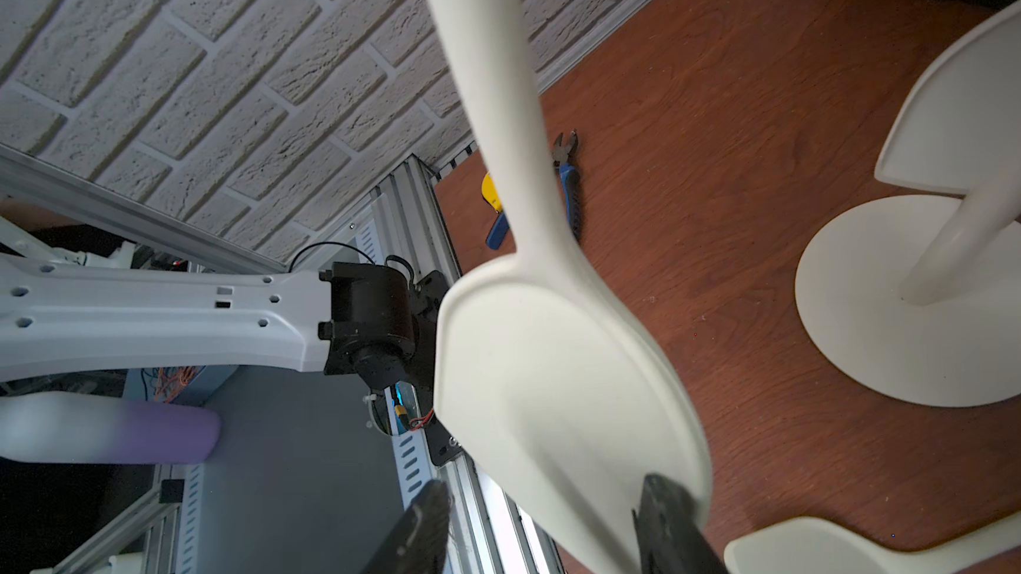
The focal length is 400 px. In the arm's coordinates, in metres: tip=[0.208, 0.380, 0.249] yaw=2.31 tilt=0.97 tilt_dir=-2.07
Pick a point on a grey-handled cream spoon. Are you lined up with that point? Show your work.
Grey-handled cream spoon: at (1008, 84)
Going straight down, the gripper lands at: (571, 500)
Gap right in the picture ≈ 0.155 m
Gap up in the picture ≈ 0.131 m
Picture right, in the arm's axes = (cos(yaw), sin(yaw)) = (cos(2.31), sin(2.31)) = (-0.674, 0.739)
Picture up, in the arm's axes = (-sin(yaw), cos(yaw)) = (-0.739, -0.674)
Move = gap right * picture right + gap up * picture up = 0.155 * (-0.674, 0.739) + 0.131 * (-0.739, -0.674) = (-0.201, 0.026) m
Target = tip + move = (0.208, 0.380) + (-0.201, 0.026) = (0.007, 0.406) m
Length of the move = sqrt((-0.201)^2 + 0.026^2) = 0.203 m
Lined up (within 0.02 m)? 0.203 >= 0.02, so no
